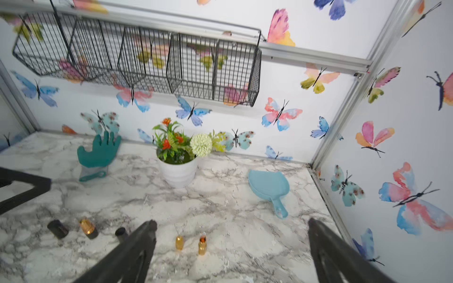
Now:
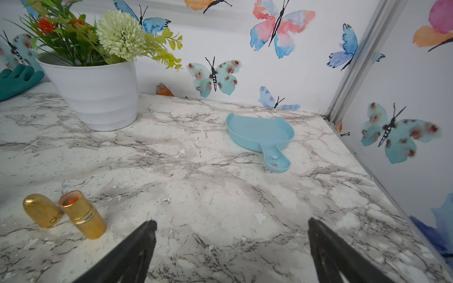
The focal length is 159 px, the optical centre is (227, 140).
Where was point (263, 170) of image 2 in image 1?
[273, 213]
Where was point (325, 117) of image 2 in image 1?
[309, 165]
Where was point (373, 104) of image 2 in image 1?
[337, 166]
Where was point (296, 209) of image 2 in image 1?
[291, 237]
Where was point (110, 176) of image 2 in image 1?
[195, 220]
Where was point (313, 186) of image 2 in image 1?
[300, 223]
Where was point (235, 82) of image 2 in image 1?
[250, 142]
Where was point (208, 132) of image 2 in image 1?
[238, 185]
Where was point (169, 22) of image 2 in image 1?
[211, 110]
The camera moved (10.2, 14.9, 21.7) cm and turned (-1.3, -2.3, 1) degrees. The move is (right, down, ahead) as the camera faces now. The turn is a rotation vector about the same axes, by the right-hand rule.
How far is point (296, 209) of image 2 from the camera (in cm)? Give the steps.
Same point in image 1: (291, 237)
Lens distortion: small, but non-square pixels can throw off triangulation
Estimated depth ≈ 22.0 cm
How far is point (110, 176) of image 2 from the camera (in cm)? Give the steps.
Same point in image 1: (195, 220)
Lens distortion: small, but non-square pixels can throw off triangulation
Estimated depth ≈ 22.8 cm
